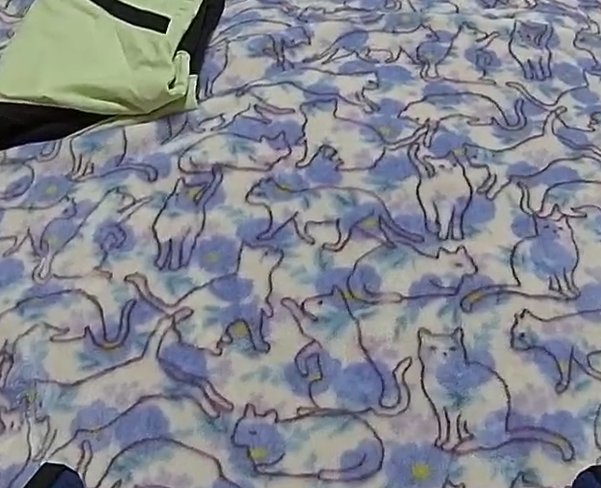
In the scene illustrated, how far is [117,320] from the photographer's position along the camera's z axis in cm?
47.9

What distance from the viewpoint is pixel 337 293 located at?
48.5 cm

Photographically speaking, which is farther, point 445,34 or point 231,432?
point 445,34

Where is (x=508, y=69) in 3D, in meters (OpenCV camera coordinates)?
(0.254, -0.222, 0.657)

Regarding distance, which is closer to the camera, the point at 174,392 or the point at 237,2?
the point at 174,392

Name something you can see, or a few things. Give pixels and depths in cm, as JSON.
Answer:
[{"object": "folded green-and-black garment", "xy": [101, 57], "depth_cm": 67.7}, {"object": "cat-print blanket", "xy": [465, 233], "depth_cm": 51.5}]

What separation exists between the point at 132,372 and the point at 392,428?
0.703 feet

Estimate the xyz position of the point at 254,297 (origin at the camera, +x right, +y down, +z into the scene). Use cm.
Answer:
(-4.0, 4.5, 48.8)

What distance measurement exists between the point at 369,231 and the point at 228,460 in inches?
9.36

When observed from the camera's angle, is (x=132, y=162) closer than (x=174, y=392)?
No

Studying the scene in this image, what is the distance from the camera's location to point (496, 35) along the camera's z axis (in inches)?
27.40

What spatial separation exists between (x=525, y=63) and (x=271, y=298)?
45.0 cm

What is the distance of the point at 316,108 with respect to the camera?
2.042 feet

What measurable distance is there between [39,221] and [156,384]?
0.241 metres

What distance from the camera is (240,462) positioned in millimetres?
401

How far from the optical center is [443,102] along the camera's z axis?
624 mm

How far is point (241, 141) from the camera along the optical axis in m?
0.599

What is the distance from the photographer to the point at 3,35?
806mm
